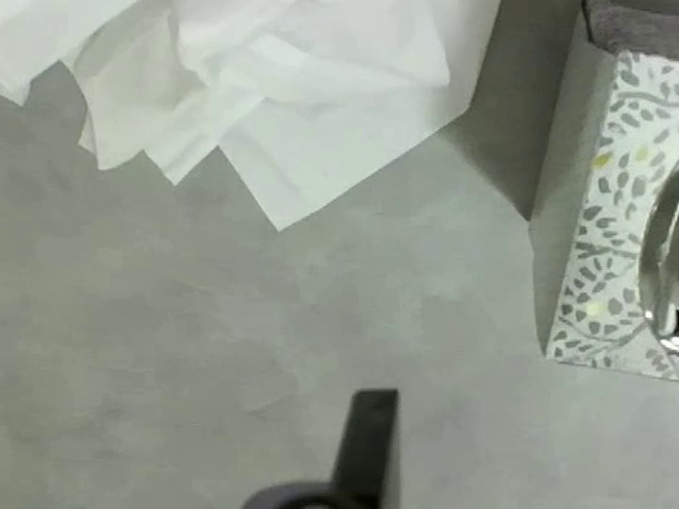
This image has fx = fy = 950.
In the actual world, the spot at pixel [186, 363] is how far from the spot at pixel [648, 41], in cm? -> ~30.9 centimeters
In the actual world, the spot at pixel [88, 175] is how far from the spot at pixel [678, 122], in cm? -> ~29.8 centimeters
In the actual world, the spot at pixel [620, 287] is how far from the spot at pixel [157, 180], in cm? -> ~25.0 centimeters
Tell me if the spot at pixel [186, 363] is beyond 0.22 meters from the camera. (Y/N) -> Y
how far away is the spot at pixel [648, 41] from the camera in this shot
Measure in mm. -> Maybe 310 millimeters.
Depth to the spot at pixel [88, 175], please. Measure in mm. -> Estimated at 489 millimeters.
